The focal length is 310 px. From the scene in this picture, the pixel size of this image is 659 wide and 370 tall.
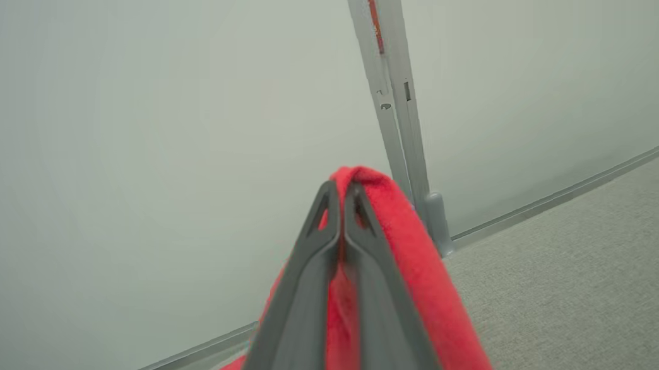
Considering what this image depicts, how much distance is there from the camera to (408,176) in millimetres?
609

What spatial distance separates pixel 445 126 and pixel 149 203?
54.6 centimetres

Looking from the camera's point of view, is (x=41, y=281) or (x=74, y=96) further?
(x=41, y=281)

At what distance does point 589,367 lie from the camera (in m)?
0.252

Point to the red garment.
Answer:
(425, 273)

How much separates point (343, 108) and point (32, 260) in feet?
2.065

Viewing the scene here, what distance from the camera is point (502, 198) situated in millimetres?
686

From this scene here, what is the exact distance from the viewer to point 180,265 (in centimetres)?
61.3

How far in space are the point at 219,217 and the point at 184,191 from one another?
80 mm

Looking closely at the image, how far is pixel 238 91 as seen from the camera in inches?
18.34

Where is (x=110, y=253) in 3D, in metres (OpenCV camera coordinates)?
(-0.408, 0.127, 0.569)

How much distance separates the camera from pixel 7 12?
1.183ft

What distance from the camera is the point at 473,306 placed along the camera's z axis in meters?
0.330

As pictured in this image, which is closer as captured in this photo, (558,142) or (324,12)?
(324,12)

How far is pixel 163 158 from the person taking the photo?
1.632 ft

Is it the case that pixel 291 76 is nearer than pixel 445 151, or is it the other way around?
pixel 291 76

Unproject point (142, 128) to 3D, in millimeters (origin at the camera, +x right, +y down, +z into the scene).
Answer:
(-288, -87, 468)

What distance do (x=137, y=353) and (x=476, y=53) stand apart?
3.154 ft

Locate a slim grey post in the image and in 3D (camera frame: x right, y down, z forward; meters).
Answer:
[396,83], at (0.111, -0.170, 0.506)
